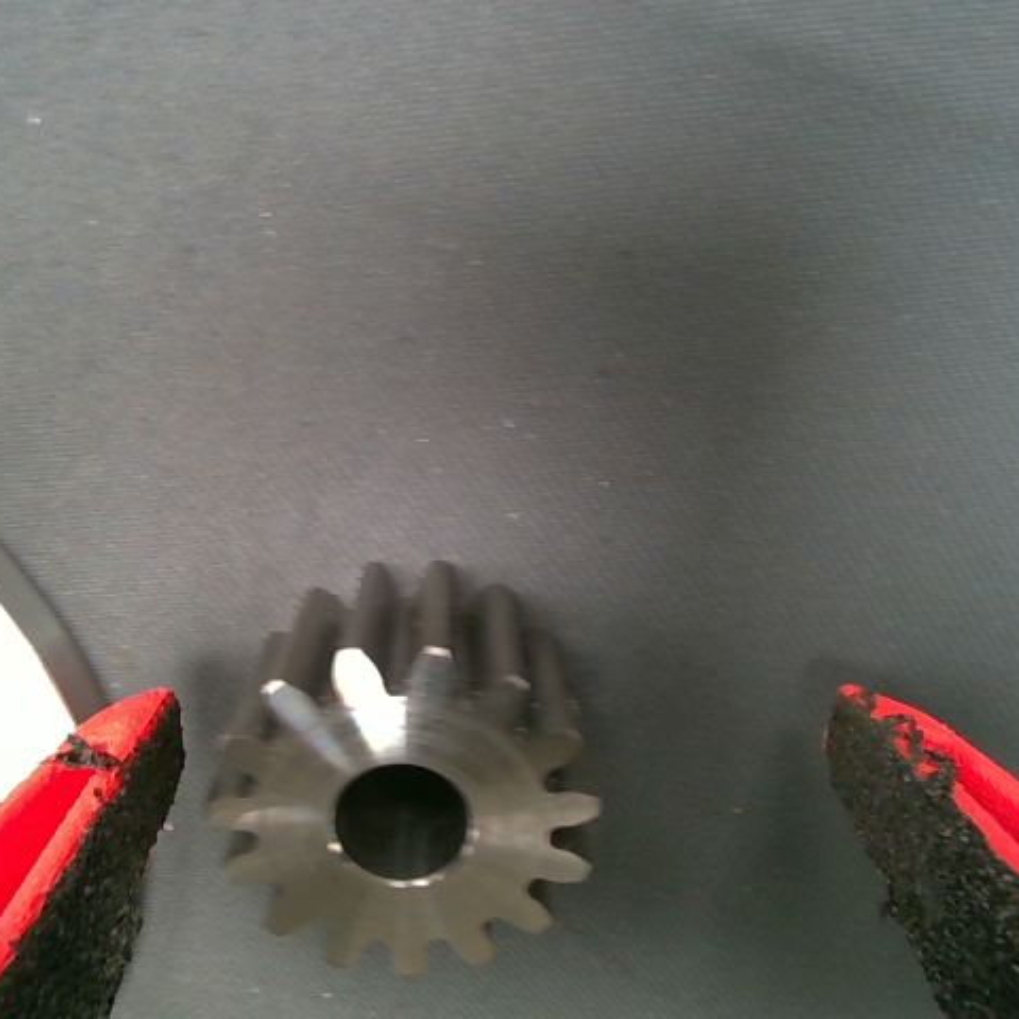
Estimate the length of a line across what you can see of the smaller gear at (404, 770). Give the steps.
Physical size: about 3.9 cm
Endpoints: (212, 820), (574, 726)
Size in the image = sqrt((574 - 212)^2 + (820 - 726)^2) = 374 px
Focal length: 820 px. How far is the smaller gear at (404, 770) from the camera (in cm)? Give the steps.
Depth = focal length * physical size / size in the image = 820 * 3.9 / 374 = 8.6 cm
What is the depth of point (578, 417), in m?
0.100
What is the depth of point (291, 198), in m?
0.095
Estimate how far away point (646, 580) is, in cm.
10.6
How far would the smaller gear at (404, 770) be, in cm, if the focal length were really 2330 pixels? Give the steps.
Depth = focal length * physical size / size in the image = 2330 * 3.9 / 374 = 24.3 cm
